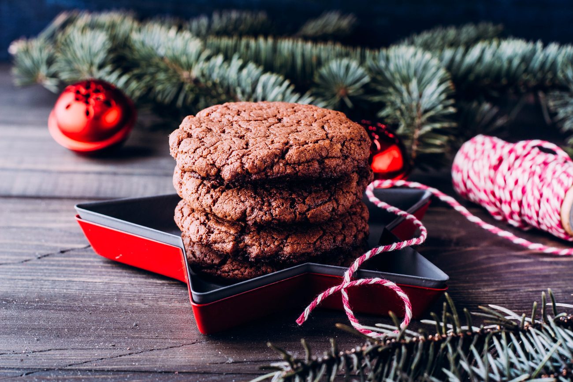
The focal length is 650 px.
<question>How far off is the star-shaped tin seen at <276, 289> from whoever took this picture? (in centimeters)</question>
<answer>about 24.1 cm</answer>
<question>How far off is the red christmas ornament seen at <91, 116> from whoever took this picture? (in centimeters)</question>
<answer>about 37.3 cm</answer>
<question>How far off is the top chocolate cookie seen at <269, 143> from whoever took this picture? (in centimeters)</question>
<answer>about 24.4 cm</answer>
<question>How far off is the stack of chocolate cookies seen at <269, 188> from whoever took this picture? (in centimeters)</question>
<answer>about 24.5 cm</answer>
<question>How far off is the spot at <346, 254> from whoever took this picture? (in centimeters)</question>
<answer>about 26.0 cm</answer>
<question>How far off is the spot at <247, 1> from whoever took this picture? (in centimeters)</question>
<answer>about 53.5 cm</answer>
